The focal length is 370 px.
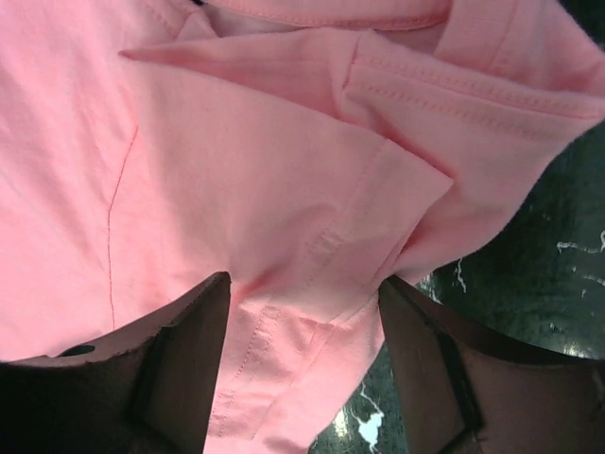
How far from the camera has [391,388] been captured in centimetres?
18.2

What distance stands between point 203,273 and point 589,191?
142 mm

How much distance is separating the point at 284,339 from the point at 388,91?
0.107m

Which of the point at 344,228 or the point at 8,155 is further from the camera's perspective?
the point at 8,155

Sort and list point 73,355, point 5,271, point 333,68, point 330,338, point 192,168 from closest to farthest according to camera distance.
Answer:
1. point 73,355
2. point 333,68
3. point 192,168
4. point 330,338
5. point 5,271

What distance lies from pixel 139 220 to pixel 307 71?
93 millimetres

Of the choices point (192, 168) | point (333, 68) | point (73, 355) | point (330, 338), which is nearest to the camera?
point (73, 355)

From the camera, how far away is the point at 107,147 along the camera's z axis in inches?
5.67

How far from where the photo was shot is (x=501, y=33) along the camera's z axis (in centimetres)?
9.9

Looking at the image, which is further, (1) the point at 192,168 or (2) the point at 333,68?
(1) the point at 192,168

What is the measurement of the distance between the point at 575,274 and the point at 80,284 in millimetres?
215

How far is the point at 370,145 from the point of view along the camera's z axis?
116mm

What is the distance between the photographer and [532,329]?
0.484 feet

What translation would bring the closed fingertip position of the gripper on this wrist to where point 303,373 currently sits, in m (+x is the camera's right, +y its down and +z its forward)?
(0.001, 0.047, 0.022)

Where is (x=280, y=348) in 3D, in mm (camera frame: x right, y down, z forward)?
(-11, 52, 162)

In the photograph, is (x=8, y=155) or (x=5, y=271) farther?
(x=5, y=271)

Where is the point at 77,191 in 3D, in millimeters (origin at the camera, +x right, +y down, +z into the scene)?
(-97, -17, 156)

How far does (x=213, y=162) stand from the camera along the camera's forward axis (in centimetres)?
13.2

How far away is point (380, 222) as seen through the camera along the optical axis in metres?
0.124

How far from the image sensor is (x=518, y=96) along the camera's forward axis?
10.2 centimetres

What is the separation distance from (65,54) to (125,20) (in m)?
0.030

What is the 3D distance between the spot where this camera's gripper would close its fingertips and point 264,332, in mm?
31

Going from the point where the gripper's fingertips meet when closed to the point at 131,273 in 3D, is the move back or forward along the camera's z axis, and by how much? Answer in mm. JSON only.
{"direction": "forward", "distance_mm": 19}

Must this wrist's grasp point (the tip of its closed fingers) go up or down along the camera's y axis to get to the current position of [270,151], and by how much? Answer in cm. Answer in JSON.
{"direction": "up", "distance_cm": 4.6}

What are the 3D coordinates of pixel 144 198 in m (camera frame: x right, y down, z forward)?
(-0.066, -0.013, 0.149)

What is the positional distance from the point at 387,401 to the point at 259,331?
0.081 meters

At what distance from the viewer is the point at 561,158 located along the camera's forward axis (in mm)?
115
